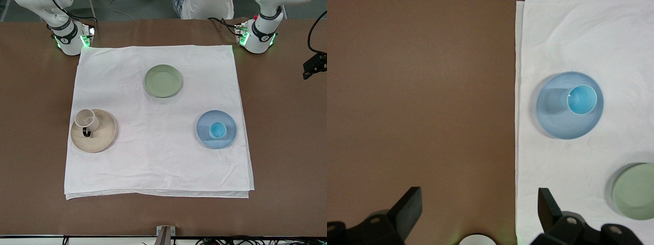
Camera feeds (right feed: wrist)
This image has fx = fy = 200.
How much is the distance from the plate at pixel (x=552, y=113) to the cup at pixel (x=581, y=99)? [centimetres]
8.8cm
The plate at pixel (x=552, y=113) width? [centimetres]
19.8cm
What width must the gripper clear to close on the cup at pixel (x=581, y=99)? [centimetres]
9.2cm
